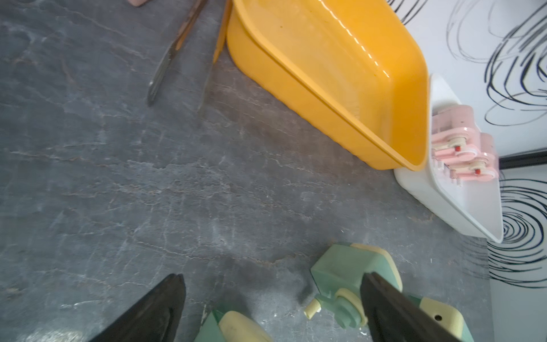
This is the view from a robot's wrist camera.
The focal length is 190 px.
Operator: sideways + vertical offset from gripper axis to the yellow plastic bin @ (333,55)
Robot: right by 4.3 in / up by 4.3 in
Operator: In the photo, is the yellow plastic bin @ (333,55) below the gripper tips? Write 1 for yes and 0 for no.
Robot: 0
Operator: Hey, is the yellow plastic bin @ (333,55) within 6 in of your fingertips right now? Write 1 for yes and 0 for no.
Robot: 0
